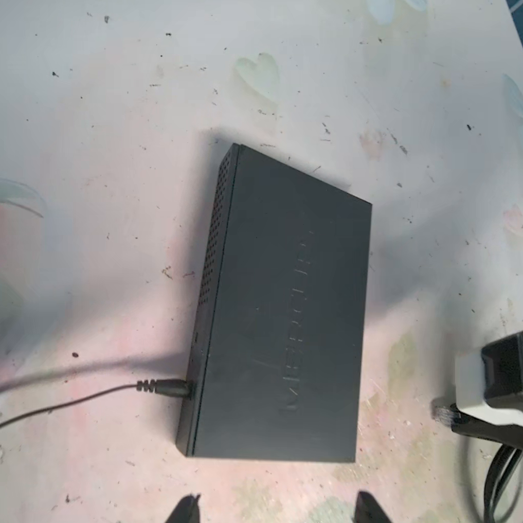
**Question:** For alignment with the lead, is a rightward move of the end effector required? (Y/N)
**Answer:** N

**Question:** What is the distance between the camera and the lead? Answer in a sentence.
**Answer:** The lead sits about 6.8 inches away.

